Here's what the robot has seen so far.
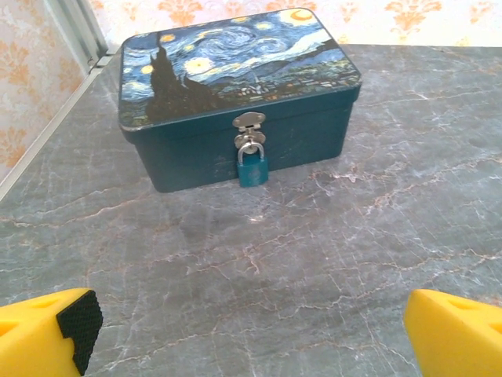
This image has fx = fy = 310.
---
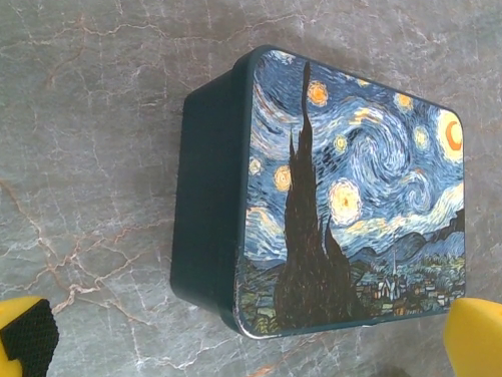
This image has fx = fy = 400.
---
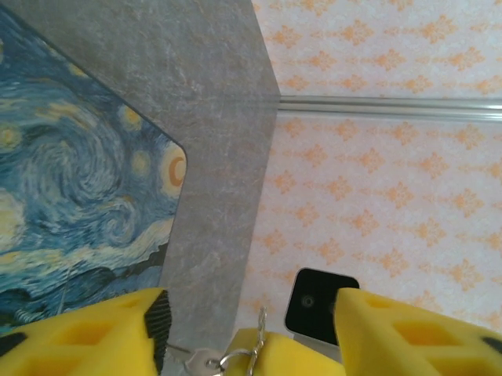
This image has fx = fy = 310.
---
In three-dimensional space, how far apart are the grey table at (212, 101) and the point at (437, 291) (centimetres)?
53.7

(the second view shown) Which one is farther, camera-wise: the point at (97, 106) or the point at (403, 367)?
point at (403, 367)

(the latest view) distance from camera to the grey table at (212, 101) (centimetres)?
39.8

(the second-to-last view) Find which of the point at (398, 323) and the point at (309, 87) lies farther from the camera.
point at (398, 323)

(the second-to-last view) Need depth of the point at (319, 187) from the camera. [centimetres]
18.7

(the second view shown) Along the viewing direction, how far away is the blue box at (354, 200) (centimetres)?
20.0

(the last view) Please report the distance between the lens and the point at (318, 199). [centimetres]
68.8

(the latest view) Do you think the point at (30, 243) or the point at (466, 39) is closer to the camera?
point at (30, 243)

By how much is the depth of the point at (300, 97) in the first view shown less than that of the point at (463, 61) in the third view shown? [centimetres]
33.0

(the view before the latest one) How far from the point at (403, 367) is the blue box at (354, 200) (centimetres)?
20.6

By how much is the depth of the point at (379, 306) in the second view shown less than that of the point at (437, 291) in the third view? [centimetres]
36.9

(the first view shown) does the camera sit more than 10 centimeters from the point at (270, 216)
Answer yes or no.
yes

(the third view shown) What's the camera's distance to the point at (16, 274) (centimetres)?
11.1

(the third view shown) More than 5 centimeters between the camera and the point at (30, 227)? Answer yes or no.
yes

